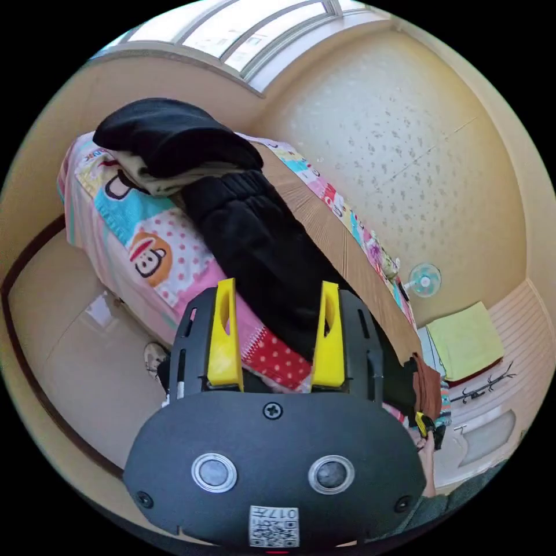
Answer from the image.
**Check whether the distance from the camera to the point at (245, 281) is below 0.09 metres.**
no

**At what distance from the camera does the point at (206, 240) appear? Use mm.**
202

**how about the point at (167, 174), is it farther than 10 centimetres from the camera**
yes

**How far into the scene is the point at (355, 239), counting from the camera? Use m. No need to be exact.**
0.88

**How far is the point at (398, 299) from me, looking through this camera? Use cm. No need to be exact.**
109

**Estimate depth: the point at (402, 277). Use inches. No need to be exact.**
60

